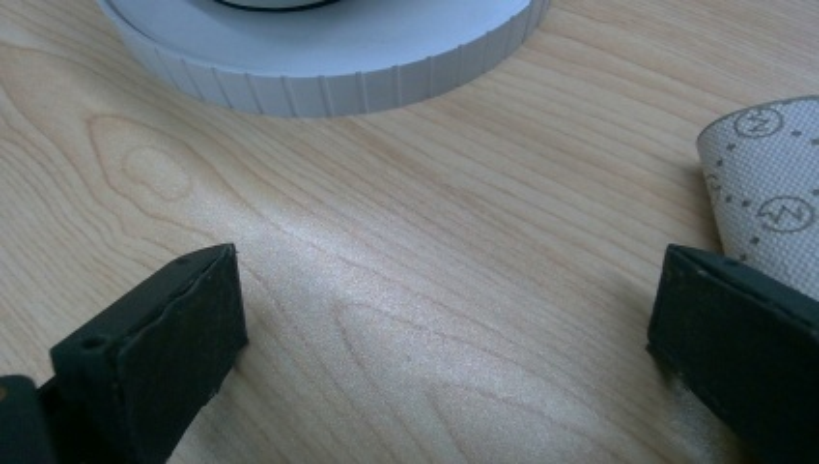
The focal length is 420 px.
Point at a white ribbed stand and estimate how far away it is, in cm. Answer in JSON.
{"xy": [331, 58], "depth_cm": 11.7}
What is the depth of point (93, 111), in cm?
12.7
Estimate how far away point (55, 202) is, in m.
0.112
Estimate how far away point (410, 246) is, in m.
0.105
